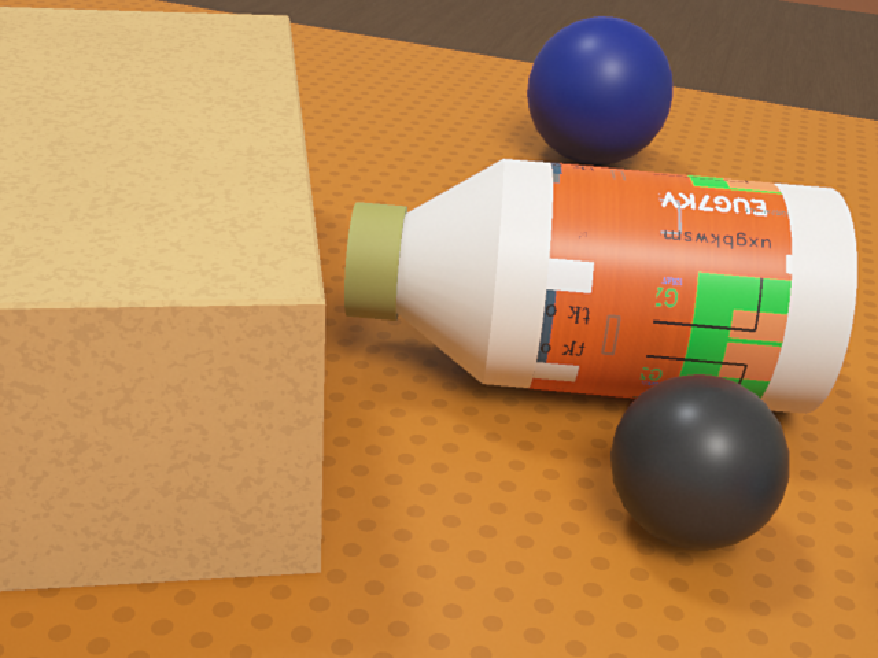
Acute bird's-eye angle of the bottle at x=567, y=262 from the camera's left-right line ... 3°
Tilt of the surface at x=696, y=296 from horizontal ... 67°
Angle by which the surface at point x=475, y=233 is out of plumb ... 38°
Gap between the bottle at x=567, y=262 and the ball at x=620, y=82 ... 0.104 m
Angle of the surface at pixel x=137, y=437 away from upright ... 0°
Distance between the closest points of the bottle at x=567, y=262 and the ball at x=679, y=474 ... 0.012 m
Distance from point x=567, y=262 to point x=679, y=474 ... 0.059 m
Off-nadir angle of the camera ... 59°
